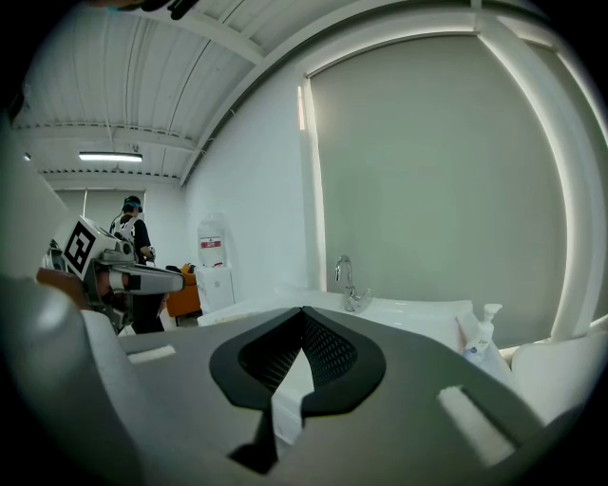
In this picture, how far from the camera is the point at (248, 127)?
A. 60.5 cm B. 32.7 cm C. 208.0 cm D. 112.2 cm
D. 112.2 cm

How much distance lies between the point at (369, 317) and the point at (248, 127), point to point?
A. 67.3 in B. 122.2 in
A. 67.3 in

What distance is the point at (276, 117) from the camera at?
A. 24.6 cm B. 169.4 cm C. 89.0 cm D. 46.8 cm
C. 89.0 cm

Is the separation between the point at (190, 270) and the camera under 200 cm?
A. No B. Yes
A. No

